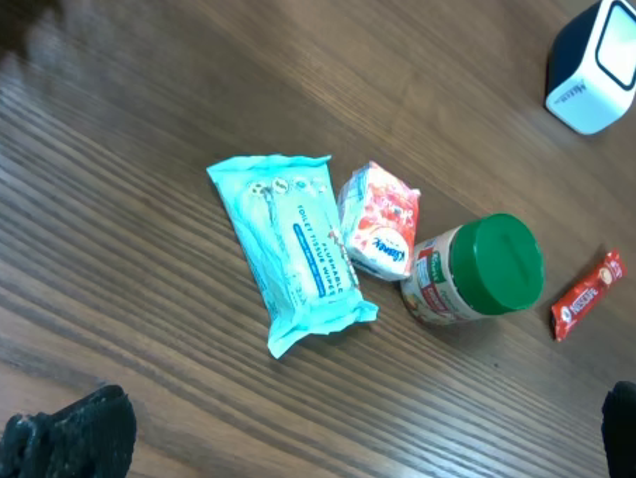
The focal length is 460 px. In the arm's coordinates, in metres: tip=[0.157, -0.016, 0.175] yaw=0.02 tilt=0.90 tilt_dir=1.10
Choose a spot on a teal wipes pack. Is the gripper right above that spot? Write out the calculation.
Teal wipes pack: pixel (274, 189)
Going straight down, the gripper lands at: (188, 397)
Offset right in the picture ≈ 0.030 m
Offset up in the picture ≈ 0.124 m
Picture right, in the arm's axes = (cos(yaw), sin(yaw)) = (cos(0.02), sin(0.02)) = (1.000, 0.020)
Picture up, in the arm's axes = (-sin(yaw), cos(yaw)) = (-0.020, 1.000)
Move = offset right × picture right + offset up × picture up = 0.030 × (1.000, 0.020) + 0.124 × (-0.020, 1.000) = (0.028, 0.125) m
Target = tip + move = (0.157, -0.016) + (0.028, 0.125) = (0.185, 0.109) m
Distance to move = √(0.028² + 0.125²) = 0.128 m
Lined up (within 0.02 m)? 0.128 ≥ 0.02, so no
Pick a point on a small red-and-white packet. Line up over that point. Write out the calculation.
Small red-and-white packet: pixel (586, 294)
Going straight down, the gripper lands at: (188, 397)
Offset right in the picture ≈ 0.361 m
Offset up in the picture ≈ 0.098 m
Picture right, in the arm's axes = (cos(yaw), sin(yaw)) = (cos(0.02), sin(0.02)) = (1.000, 0.020)
Picture up, in the arm's axes = (-sin(yaw), cos(yaw)) = (-0.020, 1.000)
Move = offset right × picture right + offset up × picture up = 0.361 × (1.000, 0.020) + 0.098 × (-0.020, 1.000) = (0.359, 0.105) m
Target = tip + move = (0.157, -0.016) + (0.359, 0.105) = (0.516, 0.089) m
Distance to move = √(0.359² + 0.105²) = 0.374 m
Lined up already (within 0.02 m)? 0.374 ≥ 0.02, so no
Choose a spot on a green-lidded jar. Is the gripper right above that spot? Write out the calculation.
Green-lidded jar: pixel (476, 266)
Going straight down, the gripper lands at: (188, 397)
Offset right in the picture ≈ 0.145 m
Offset up in the picture ≈ 0.079 m
Picture right, in the arm's axes = (cos(yaw), sin(yaw)) = (cos(0.02), sin(0.02)) = (1.000, 0.020)
Picture up, in the arm's axes = (-sin(yaw), cos(yaw)) = (-0.020, 1.000)
Move = offset right × picture right + offset up × picture up = 0.145 × (1.000, 0.020) + 0.079 × (-0.020, 1.000) = (0.143, 0.082) m
Target = tip + move = (0.157, -0.016) + (0.143, 0.082) = (0.300, 0.066) m
Distance to move = √(0.143² + 0.082²) = 0.165 m
Lined up (within 0.02 m)? 0.165 ≥ 0.02, so no
